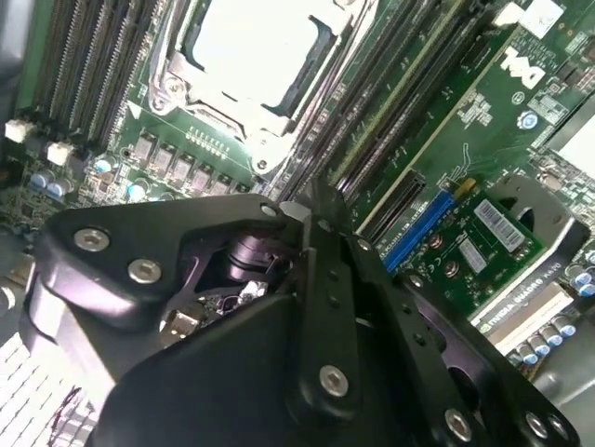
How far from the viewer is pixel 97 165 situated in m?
0.181

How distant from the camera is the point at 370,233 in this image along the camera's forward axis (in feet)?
0.645

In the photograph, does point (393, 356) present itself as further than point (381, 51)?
No

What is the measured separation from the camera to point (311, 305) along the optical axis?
3.23 inches

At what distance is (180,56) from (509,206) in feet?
0.490

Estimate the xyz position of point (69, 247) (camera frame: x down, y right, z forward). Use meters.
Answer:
(0.005, -0.043, 0.070)

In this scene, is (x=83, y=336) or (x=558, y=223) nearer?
(x=83, y=336)

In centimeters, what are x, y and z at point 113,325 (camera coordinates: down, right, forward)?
(2.0, -3.5, 7.0)

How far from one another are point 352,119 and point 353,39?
0.110 ft

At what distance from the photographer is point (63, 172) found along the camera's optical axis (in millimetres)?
194

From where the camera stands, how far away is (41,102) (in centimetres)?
17.4

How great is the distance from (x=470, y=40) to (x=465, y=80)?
24mm

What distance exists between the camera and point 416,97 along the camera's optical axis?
0.534ft

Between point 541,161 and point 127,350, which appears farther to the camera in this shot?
point 541,161

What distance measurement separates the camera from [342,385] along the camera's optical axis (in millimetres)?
66

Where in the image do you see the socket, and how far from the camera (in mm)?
[252,56], 155 mm

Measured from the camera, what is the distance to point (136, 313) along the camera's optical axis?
0.069 meters

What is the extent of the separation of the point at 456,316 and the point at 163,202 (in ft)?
0.305
